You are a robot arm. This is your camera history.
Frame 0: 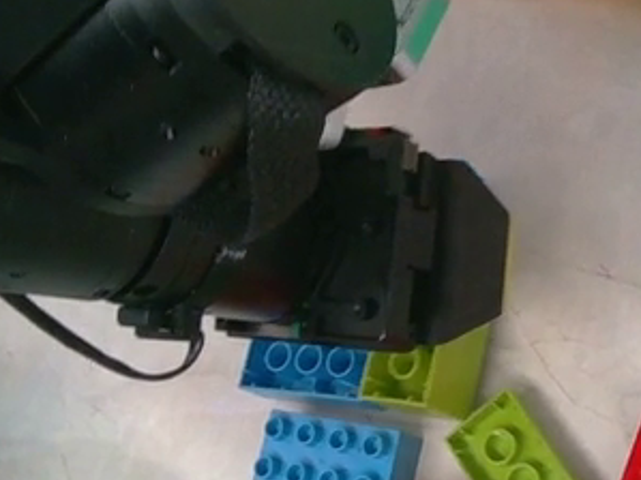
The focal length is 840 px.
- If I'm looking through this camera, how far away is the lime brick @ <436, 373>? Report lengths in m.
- 0.301 m
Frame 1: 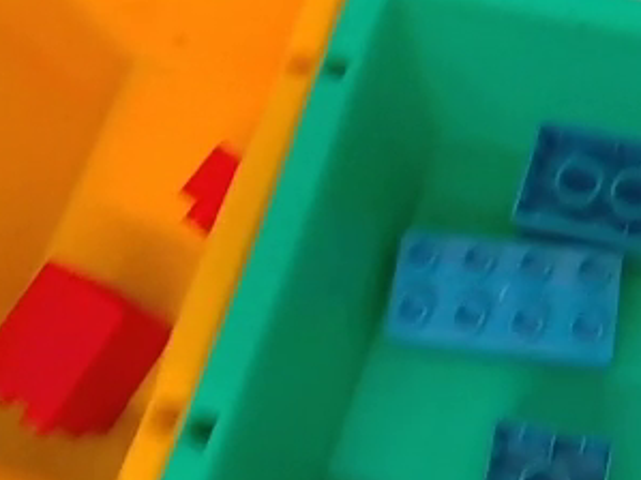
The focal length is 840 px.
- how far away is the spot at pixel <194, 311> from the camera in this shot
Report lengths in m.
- 0.196 m
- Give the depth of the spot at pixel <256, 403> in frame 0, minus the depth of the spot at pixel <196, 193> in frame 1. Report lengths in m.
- 0.129 m
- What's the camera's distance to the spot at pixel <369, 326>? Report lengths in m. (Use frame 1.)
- 0.252 m
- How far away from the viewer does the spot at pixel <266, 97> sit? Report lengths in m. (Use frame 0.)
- 0.143 m
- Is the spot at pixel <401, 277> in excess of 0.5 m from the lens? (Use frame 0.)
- no
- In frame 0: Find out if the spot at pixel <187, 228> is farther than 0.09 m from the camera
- yes
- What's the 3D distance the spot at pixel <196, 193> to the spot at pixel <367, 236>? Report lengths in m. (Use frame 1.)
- 0.057 m
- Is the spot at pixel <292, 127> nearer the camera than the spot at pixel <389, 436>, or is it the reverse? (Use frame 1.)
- the spot at pixel <292, 127>
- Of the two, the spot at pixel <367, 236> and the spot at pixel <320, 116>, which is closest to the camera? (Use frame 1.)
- the spot at pixel <320, 116>
